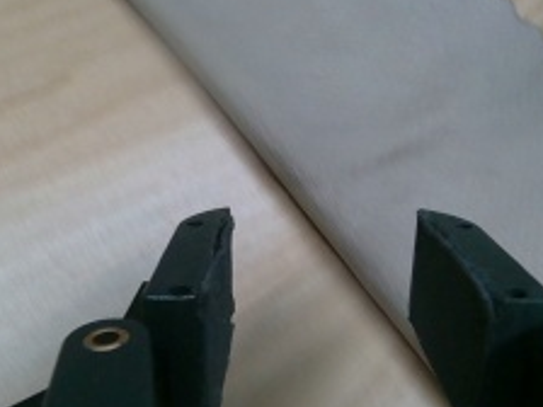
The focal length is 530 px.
What is the depth value of the cloth @ (435, 88) (cm)?
Answer:
16.9
Estimate depth: the spot at pixel (250, 335). Use cm.
Answer:
12.0
Tell me if the spot at pixel (149, 141) is beyond 30 cm from the camera. Return a boolean.
Answer:
false
Guess how far the spot at pixel (156, 173) is from the lens. Use cm.
Answer:
13.6
Which is farther from the spot the photo was taken from, the spot at pixel (277, 364) or the spot at pixel (498, 37)?
Answer:
spot at pixel (498, 37)
Straight-line distance, the cloth @ (435, 88) to the spot at pixel (149, 267) (cm)?
Answer:
10.6
